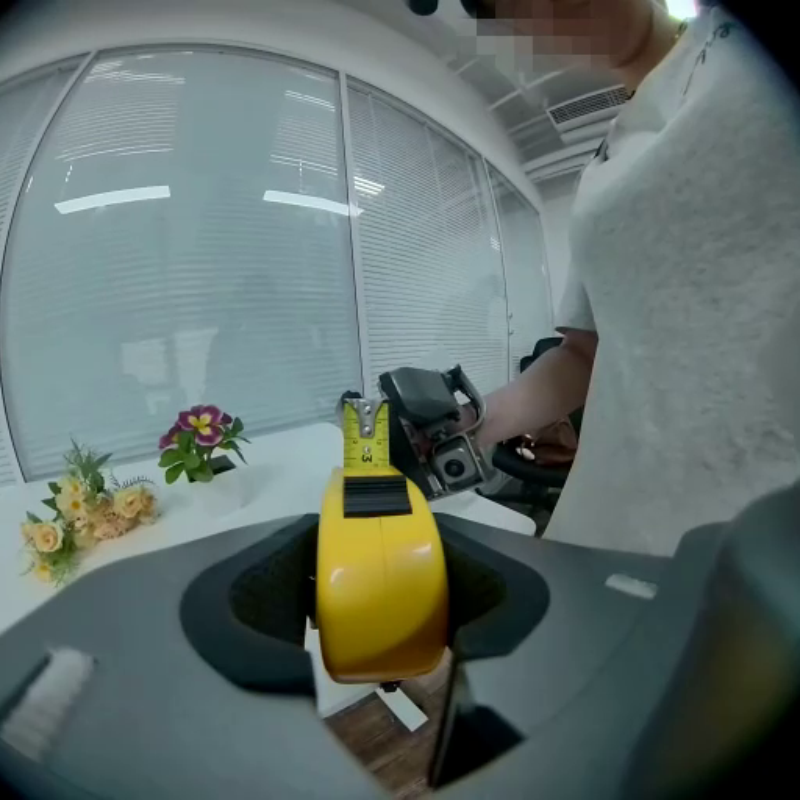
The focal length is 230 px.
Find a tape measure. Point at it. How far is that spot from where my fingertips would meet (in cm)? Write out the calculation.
Where the fingertips would meet: at (385, 507), depth ~ 11.0 cm
Tape measure: at (366, 417), depth ~ 12.9 cm
Ahead = object depth - fingertip depth = 12.9 - 11.0 = 1.9 cm
Right of the fingertips ~ -1.0 cm
Down from the fingertips ~ -4.3 cm
Total distance = sqrt(ahead**2 + right**2 + down**2) = sqrt(1.9**2 + (-1.0)**2 + (-4.3)**2) = 4.8 cm
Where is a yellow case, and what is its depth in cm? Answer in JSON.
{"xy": [380, 567], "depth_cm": 6.9}
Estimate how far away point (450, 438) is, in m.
0.203
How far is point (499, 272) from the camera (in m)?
1.228
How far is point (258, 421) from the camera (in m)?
0.619
